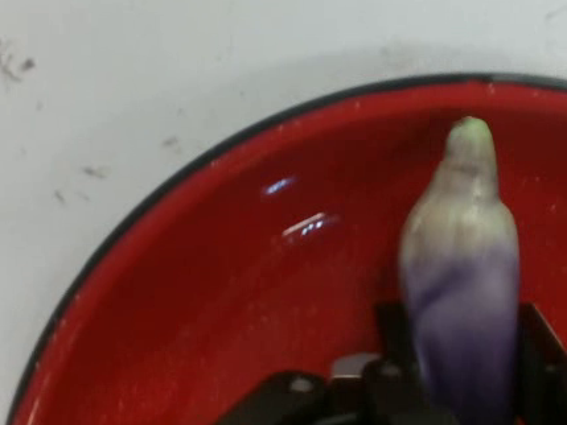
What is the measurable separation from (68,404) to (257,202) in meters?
0.077

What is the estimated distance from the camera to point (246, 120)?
0.246 meters

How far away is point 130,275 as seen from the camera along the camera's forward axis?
0.221m

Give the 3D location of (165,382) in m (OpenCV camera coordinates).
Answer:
(-0.035, 0.051, 0.243)

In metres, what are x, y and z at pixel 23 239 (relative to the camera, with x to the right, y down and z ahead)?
(-0.083, 0.009, 0.261)

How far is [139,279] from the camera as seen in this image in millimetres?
225

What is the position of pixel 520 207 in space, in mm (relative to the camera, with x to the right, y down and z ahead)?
(66, -1, 222)

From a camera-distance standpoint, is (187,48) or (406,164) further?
(187,48)

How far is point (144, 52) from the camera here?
25.5 centimetres

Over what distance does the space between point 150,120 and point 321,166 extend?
0.064 m

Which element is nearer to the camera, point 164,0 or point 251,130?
point 251,130

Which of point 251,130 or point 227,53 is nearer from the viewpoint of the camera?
point 251,130

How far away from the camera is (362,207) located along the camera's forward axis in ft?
0.758

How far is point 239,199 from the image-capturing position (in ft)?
0.729

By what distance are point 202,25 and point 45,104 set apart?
57mm

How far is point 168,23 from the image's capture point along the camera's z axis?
253 millimetres

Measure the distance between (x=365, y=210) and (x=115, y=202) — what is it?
0.080 m

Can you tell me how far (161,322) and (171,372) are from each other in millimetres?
16

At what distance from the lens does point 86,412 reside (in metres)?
0.235

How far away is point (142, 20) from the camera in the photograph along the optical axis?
255 millimetres
